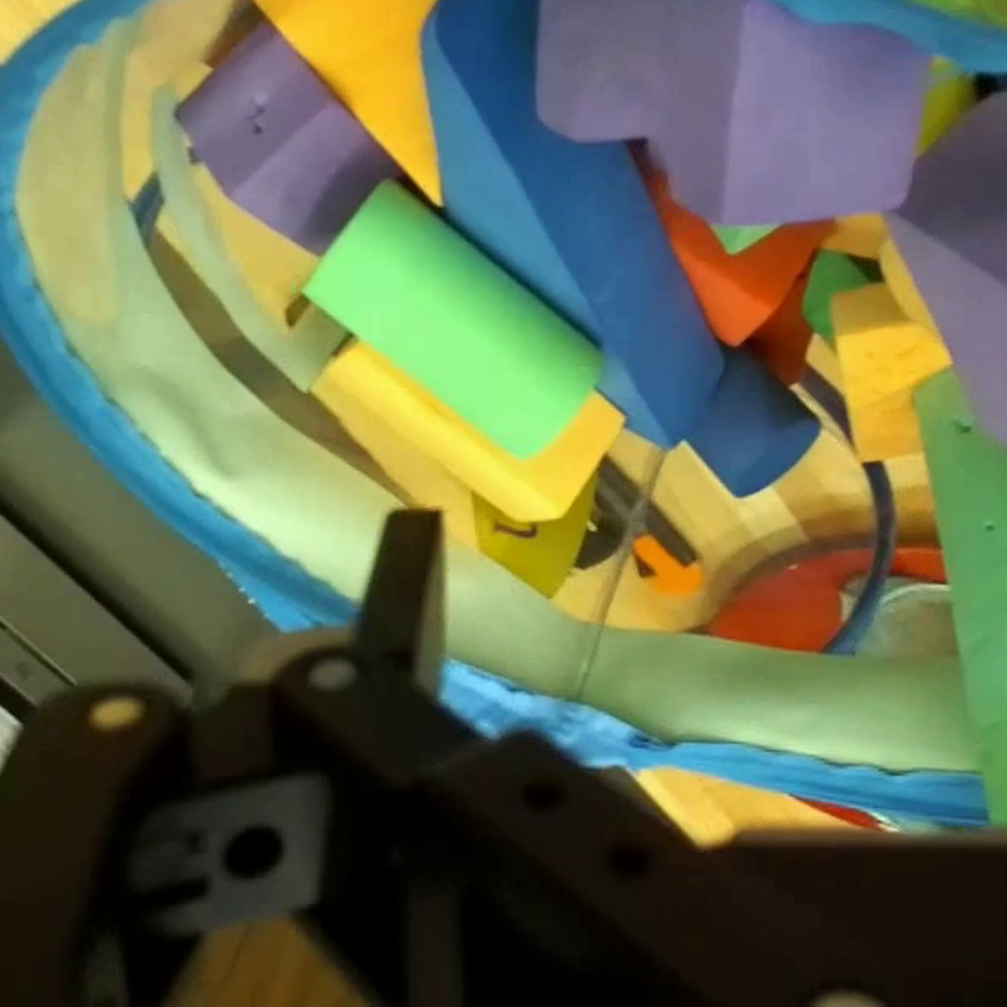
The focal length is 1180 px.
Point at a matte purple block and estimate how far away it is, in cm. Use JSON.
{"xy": [299, 166], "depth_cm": 29.7}
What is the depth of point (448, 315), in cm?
29.9
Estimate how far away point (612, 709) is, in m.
0.336
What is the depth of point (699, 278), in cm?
33.1
